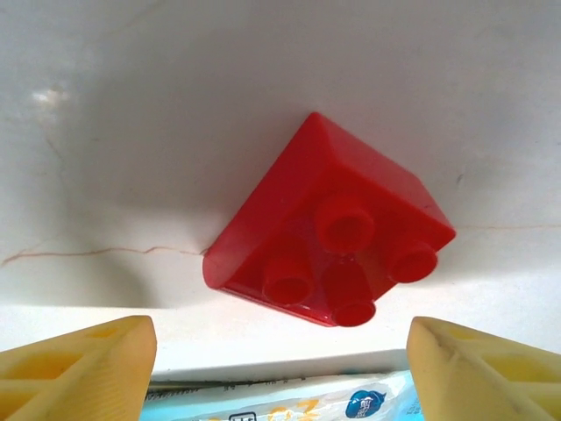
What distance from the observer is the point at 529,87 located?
0.219ft

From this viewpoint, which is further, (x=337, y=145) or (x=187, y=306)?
(x=187, y=306)

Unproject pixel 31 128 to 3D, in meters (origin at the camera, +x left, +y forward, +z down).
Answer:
(0.046, 0.063, -0.015)

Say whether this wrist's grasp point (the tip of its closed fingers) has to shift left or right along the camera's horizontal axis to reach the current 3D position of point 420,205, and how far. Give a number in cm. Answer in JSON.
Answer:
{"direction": "right", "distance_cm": 2.5}

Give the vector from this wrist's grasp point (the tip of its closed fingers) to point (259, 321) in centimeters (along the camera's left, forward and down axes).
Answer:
(0.7, 1.6, 0.2)

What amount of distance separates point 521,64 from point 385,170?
0.105ft

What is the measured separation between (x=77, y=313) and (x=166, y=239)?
4.2 cm

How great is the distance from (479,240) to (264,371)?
0.09 m

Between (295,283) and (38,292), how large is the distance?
74 millimetres

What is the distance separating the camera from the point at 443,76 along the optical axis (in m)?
0.06

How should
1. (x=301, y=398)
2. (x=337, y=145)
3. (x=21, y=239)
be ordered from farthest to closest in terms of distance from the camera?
(x=301, y=398) > (x=21, y=239) > (x=337, y=145)

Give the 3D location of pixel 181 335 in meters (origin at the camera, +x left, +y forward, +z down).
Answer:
(0.032, 0.111, 0.040)

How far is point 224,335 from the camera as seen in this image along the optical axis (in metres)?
0.11

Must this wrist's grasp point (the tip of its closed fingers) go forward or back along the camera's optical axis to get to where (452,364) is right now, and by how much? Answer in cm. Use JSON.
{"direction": "back", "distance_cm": 2.1}

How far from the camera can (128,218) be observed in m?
0.08

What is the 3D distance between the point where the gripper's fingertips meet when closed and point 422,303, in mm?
48

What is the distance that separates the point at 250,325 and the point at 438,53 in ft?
0.29

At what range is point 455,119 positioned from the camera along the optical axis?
70mm

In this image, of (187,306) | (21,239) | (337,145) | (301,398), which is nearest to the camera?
(337,145)

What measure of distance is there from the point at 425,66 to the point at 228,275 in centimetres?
5.6

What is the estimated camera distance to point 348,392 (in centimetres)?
12.8

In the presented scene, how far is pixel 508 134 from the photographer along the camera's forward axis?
2.89 inches

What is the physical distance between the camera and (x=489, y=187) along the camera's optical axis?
8.2cm

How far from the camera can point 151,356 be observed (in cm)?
9.1

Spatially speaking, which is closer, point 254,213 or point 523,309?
point 254,213

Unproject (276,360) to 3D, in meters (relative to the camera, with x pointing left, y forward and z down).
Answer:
(0.001, 0.126, 0.055)

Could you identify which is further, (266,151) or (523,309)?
(523,309)
